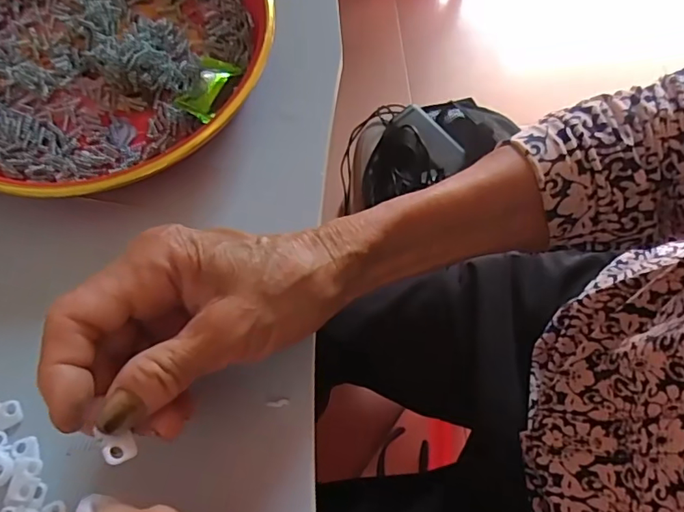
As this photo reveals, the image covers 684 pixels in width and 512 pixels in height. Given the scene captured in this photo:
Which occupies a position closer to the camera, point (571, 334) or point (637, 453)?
point (637, 453)

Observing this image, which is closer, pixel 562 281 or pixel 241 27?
pixel 241 27

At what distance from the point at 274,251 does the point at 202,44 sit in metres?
0.187

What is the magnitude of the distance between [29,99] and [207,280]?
0.209 meters

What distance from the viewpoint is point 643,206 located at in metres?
0.285

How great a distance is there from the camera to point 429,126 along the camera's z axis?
736 mm

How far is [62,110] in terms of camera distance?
1.031 feet

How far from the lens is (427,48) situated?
147.7 centimetres

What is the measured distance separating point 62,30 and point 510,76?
141.3 cm

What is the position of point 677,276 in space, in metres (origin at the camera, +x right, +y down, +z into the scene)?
(0.208, 0.013, 0.320)

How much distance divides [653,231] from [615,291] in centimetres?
7.3

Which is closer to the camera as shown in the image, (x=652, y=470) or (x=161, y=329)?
(x=161, y=329)

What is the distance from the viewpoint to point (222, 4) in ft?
1.116

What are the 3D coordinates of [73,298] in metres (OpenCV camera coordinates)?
(-0.100, 0.016, 0.190)

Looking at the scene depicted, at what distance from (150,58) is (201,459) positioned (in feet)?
0.766

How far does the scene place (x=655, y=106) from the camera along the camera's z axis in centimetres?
27.9

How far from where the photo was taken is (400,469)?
0.873 meters

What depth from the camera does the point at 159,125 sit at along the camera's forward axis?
30.7 centimetres

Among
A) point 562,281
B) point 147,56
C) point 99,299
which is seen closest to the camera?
point 99,299

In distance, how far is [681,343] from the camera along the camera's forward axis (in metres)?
0.243

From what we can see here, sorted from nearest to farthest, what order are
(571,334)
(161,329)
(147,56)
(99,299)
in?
1. (99,299)
2. (161,329)
3. (147,56)
4. (571,334)

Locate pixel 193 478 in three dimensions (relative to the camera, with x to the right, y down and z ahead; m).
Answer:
(-0.072, 0.108, 0.248)

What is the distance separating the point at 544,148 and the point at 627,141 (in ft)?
0.156
